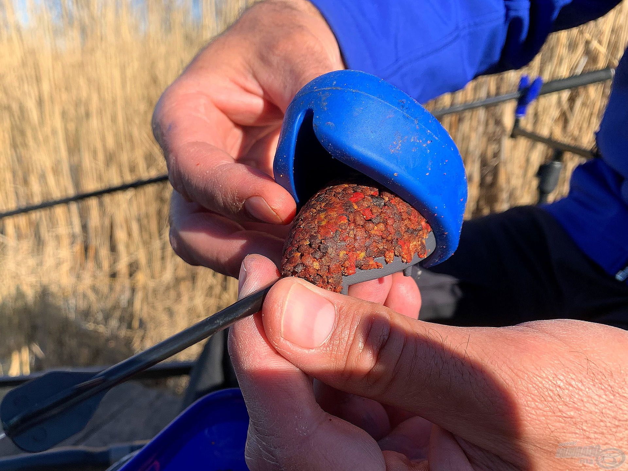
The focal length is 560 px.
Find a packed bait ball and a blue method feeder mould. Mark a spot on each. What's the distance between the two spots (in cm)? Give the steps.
Packed bait ball: at (352, 234), depth ≈ 17.2 cm
Blue method feeder mould: at (373, 149), depth ≈ 16.6 cm
Offset across the image ≈ 2.6 cm
Depth offset = 17.2 - 16.6 = 0.6 cm
Total distance = sqrt(offset across the image^2 + depth offset^2) = sqrt(2.6^2 + 0.6^2) = 2.7 cm
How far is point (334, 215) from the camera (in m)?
0.174
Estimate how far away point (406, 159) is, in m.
0.169
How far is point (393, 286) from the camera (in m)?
0.242
